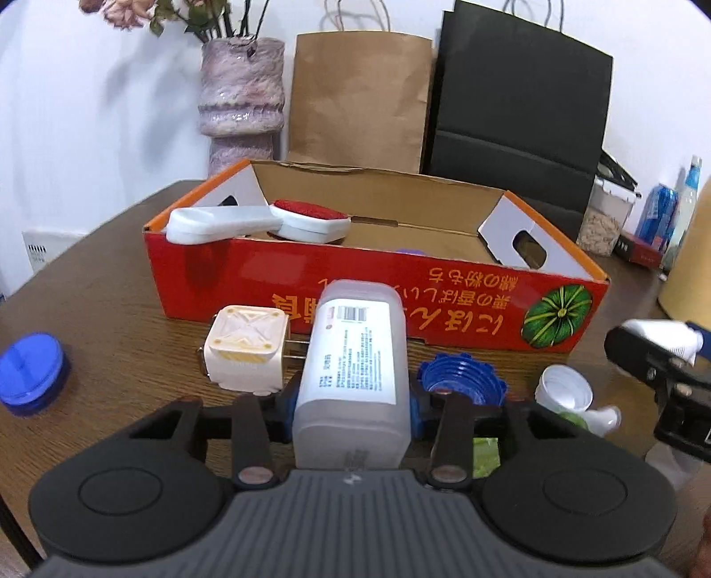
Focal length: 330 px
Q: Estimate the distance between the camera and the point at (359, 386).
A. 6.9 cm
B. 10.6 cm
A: B
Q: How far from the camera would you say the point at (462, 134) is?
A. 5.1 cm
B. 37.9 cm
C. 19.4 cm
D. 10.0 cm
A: B
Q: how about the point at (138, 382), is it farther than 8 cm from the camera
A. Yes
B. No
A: A
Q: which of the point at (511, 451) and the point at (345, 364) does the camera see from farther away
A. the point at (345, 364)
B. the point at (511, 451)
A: A
